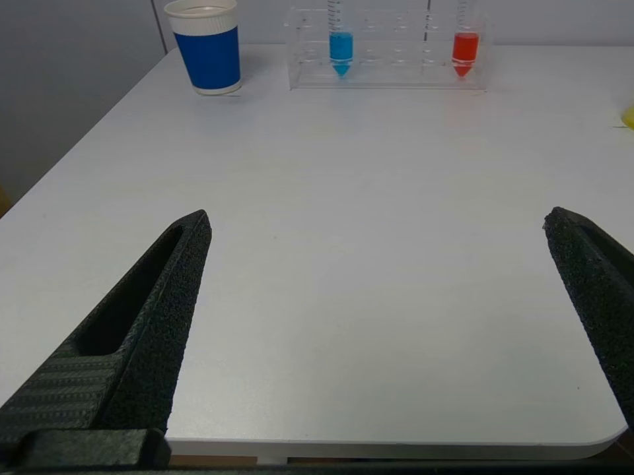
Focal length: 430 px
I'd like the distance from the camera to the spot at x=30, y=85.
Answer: 30.9 inches
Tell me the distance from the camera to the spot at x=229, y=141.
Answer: 17.0 inches
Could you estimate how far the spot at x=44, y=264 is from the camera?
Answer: 12.4 inches
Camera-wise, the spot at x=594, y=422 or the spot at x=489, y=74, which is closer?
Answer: the spot at x=594, y=422
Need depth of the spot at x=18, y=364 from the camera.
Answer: 10.0 inches
